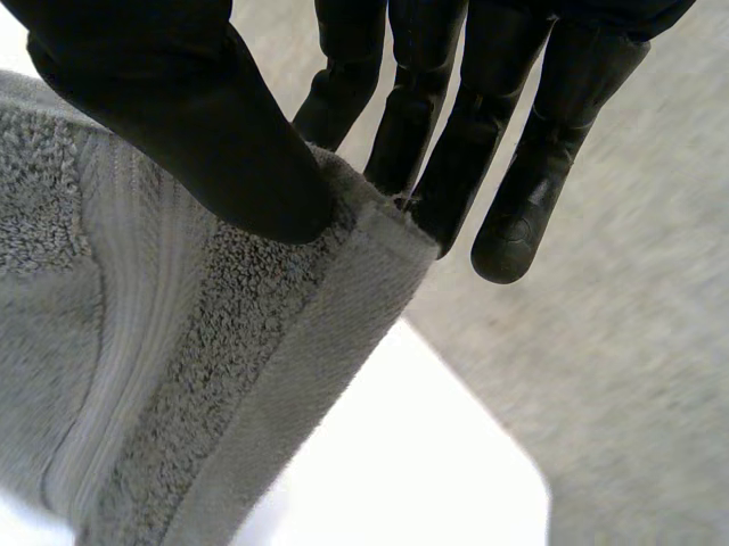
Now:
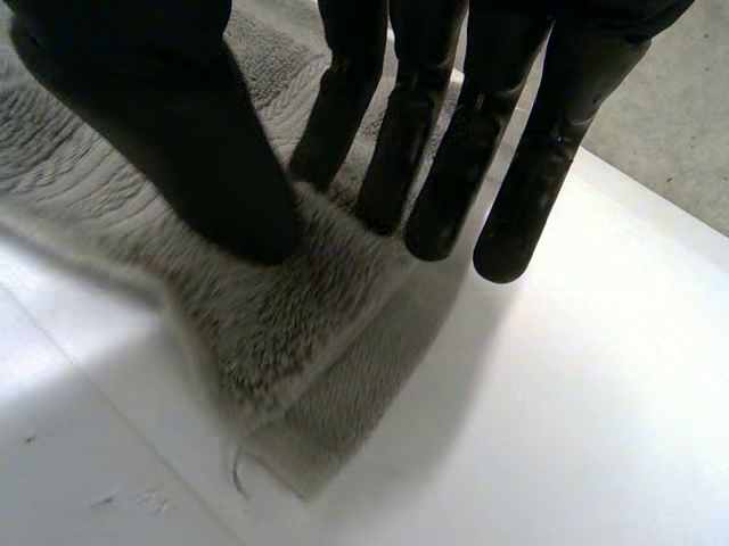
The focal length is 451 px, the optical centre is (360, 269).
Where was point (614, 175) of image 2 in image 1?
[409, 341]
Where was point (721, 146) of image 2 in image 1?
[474, 337]
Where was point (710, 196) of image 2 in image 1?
[466, 366]
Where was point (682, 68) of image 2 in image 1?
[459, 284]
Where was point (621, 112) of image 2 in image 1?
[423, 297]
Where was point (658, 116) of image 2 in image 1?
[443, 308]
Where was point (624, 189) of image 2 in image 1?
[410, 355]
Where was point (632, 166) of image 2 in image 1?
[426, 334]
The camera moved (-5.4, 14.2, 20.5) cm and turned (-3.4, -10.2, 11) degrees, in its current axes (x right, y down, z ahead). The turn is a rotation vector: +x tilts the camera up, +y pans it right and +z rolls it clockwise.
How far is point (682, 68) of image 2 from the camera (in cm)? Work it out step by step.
Same point in image 1: (459, 284)
Lens distortion: small
With the camera's turn undone = (459, 284) rotated by (3.4, 10.2, -11) degrees = (546, 229)
Parallax in y = 229 - 68 = 161 px
Pixels from centre = 229 - 269 = -40 px
Depth = (focal length * move down - pixels from centre * move ahead) / parallax = (451 * 14.2 - (-40) * 20.5) / 161 = (6404.2 - (-820)) / 161 = 7224.2 / 161 = 44.9 cm
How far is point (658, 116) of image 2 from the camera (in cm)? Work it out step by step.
Same point in image 1: (443, 308)
Lens distortion: small
With the camera's turn undone = (443, 308) rotated by (3.4, 10.2, -11) degrees = (533, 257)
Parallax in y = 257 - 116 = 141 px
Pixels from centre = 257 - 269 = -12 px
Depth = (focal length * move down - pixels from centre * move ahead) / parallax = (451 * 14.2 - (-12) * 20.5) / 141 = (6404.2 - (-246)) / 141 = 6650.2 / 141 = 47.2 cm
